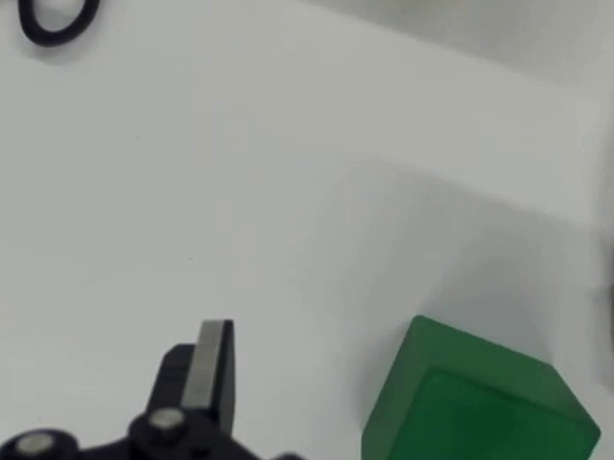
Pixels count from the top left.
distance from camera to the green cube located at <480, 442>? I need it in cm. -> 18.7cm
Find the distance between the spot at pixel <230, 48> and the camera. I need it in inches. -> 8.9in
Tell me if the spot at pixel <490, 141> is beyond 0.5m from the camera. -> no
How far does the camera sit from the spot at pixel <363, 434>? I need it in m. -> 0.240m
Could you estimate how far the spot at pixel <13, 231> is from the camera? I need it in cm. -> 24.0cm
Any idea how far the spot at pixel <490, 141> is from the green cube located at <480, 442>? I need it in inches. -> 3.6in
